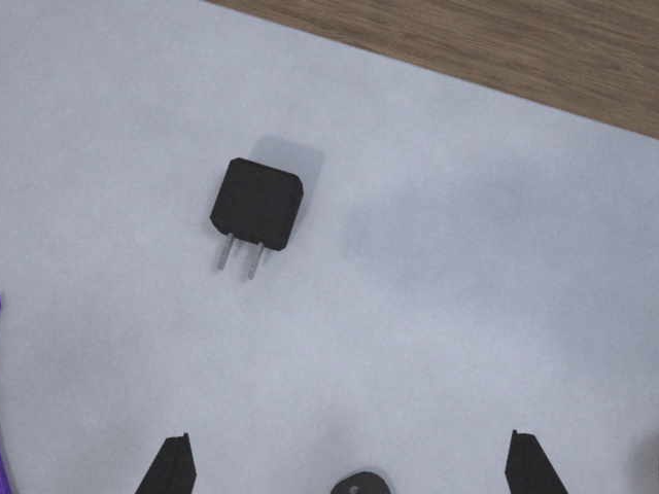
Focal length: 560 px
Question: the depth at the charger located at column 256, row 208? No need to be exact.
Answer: Roughly 22 cm from the viewpoint.

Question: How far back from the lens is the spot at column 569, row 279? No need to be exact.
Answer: About 24 cm from the camera.

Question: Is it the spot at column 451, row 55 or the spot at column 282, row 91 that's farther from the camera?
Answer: The spot at column 451, row 55 is further.

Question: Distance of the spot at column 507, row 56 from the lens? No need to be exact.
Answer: The depth is 125 cm.

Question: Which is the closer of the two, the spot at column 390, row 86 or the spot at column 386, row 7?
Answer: the spot at column 390, row 86

